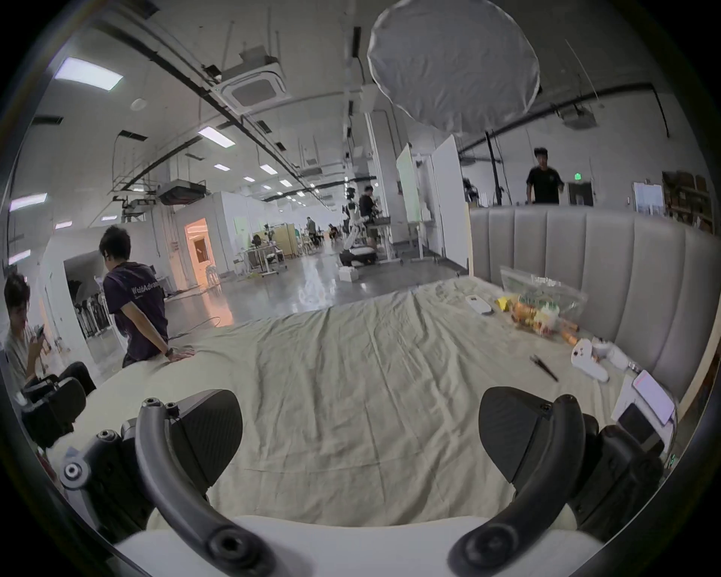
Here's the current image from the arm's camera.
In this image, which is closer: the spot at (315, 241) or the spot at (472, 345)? the spot at (472, 345)
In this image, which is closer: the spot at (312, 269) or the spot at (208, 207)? the spot at (312, 269)
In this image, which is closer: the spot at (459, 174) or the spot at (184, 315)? the spot at (459, 174)
